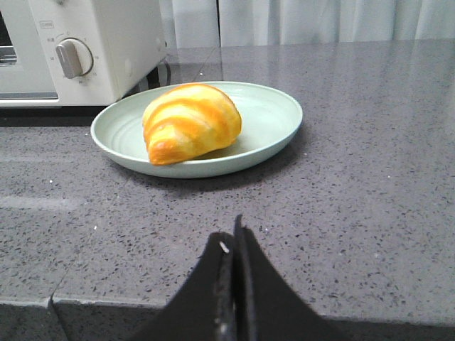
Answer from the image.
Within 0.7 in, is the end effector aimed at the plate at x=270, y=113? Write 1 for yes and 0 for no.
0
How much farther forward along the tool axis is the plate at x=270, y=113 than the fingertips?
Around 10.5 in forward.
